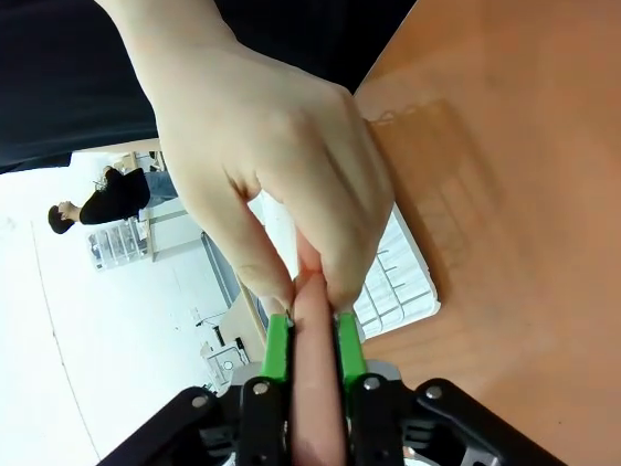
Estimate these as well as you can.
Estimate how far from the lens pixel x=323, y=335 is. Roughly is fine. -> 14 cm
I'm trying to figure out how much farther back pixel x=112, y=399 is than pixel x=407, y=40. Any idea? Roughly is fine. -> 391 cm
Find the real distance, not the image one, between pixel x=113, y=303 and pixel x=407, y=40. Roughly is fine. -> 537 cm
